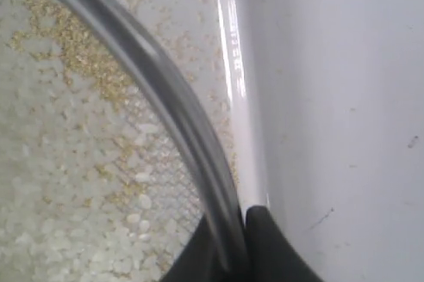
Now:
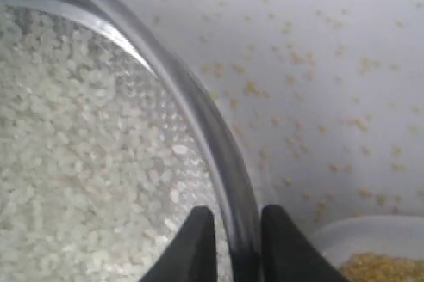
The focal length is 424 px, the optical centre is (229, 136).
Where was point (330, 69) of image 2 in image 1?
out of view
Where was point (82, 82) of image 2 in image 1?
out of view
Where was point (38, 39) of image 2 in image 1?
out of view
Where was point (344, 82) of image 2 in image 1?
out of view
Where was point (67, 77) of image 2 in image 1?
out of view
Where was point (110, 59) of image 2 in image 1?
out of view
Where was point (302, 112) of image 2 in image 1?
out of view
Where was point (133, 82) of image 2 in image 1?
out of view
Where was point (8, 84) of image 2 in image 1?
out of view
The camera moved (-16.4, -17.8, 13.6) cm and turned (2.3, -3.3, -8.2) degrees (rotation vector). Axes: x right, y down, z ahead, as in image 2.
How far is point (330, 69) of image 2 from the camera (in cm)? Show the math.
Same point in image 1: out of view, so can't triangulate
Estimated depth ≈ 13.6 cm
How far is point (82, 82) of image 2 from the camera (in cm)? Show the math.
Same point in image 1: out of view, so can't triangulate
Estimated depth ≈ 15.1 cm
